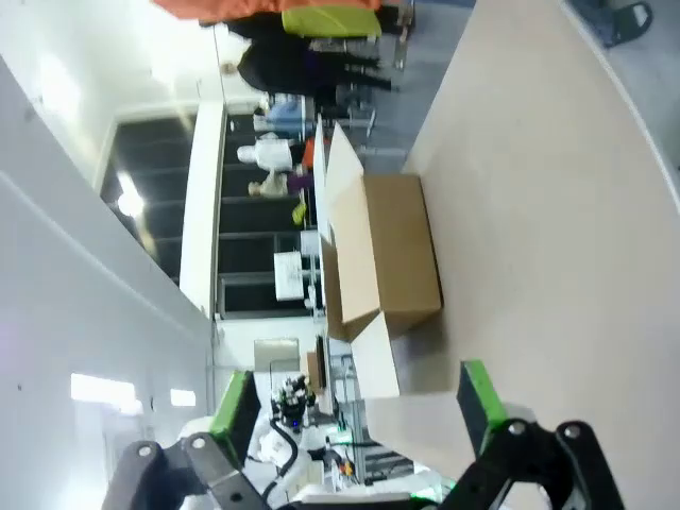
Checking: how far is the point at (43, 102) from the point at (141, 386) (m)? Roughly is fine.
Approx. 3.1 m
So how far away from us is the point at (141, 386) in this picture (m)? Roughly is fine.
Approx. 3.2 m
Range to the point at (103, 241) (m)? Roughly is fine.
Approx. 2.9 m
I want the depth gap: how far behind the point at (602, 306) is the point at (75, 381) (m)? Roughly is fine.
Approx. 1.9 m
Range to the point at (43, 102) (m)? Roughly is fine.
Approx. 2.9 m
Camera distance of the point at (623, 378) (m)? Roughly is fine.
Approx. 0.2 m
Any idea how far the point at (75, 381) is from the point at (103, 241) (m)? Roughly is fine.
Approx. 1.2 m
